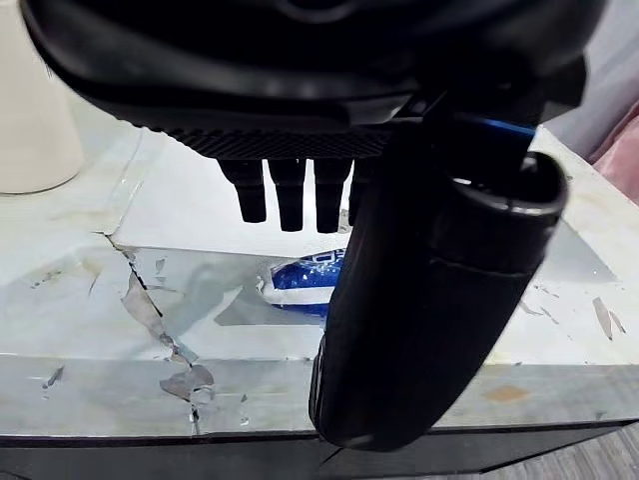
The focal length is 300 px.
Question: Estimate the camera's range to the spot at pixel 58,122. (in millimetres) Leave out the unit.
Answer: 203

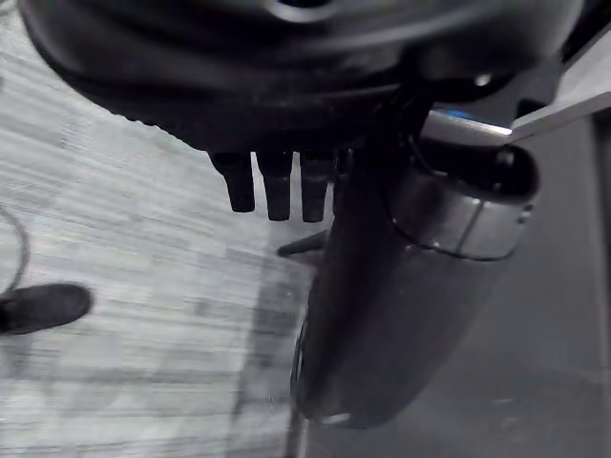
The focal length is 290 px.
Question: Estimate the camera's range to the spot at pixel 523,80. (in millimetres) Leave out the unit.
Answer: 48

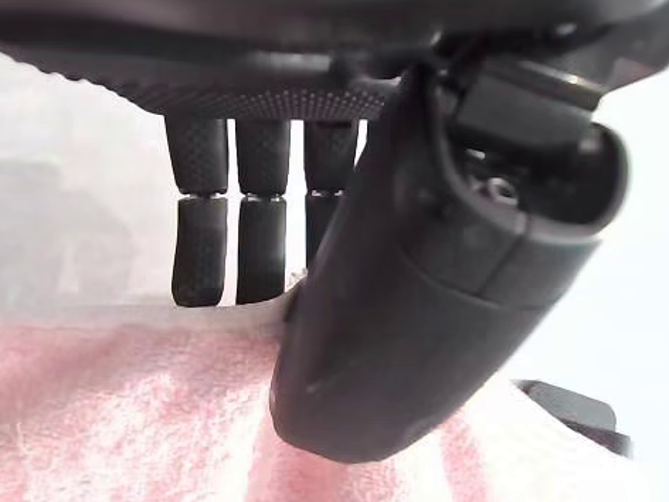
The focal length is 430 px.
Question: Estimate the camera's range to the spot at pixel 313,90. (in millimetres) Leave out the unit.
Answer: 66

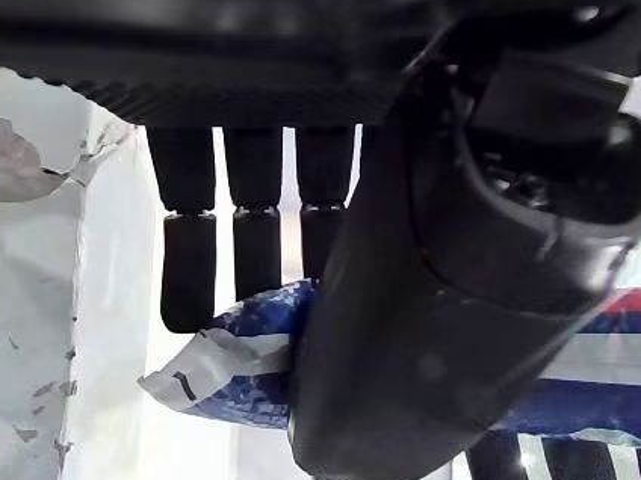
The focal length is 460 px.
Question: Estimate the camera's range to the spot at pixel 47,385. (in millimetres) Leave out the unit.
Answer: 163

